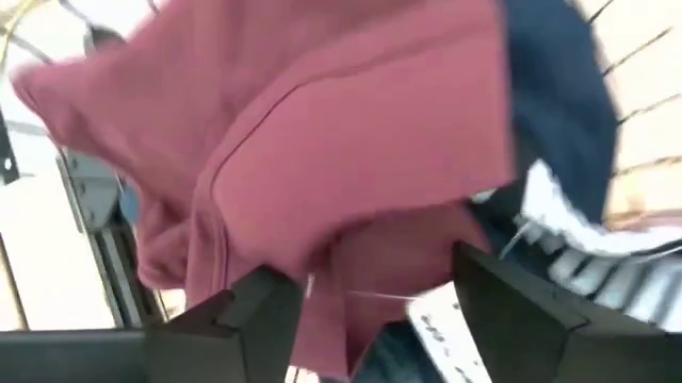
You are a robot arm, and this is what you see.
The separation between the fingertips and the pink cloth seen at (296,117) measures 49 mm.
